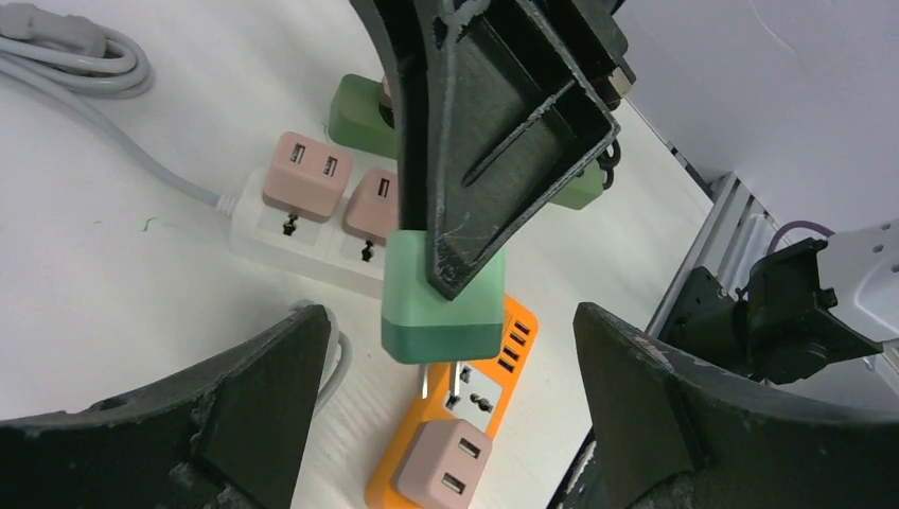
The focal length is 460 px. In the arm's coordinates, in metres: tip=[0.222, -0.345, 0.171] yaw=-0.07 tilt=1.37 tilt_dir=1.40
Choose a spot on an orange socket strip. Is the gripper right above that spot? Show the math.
Orange socket strip: pixel (425, 410)
Going straight down, the gripper lands at: (441, 319)
Gap right in the picture ≈ 0.047 m, after correcting for the viewing angle (in raw pixels, the point is left of the landing spot)
Gap up in the picture ≈ -0.011 m
Picture right, in the arm's axes = (cos(yaw), sin(yaw)) = (cos(-0.07), sin(-0.07)) = (0.998, -0.070)
Picture up, in the arm's axes = (-sin(yaw), cos(yaw)) = (0.070, 0.998)
Move = gap right · picture right + gap up · picture up = 0.047 · (0.998, -0.070) + (-0.011) · (0.070, 0.998) = (0.046, -0.014) m
Goal = tip + move = (0.222, -0.345) + (0.046, -0.014) = (0.268, -0.359) m
Length of the move = √(0.046² + (-0.014)²) = 0.048 m
Lined up (within 0.02 m)? 0.048 ≥ 0.02, so no
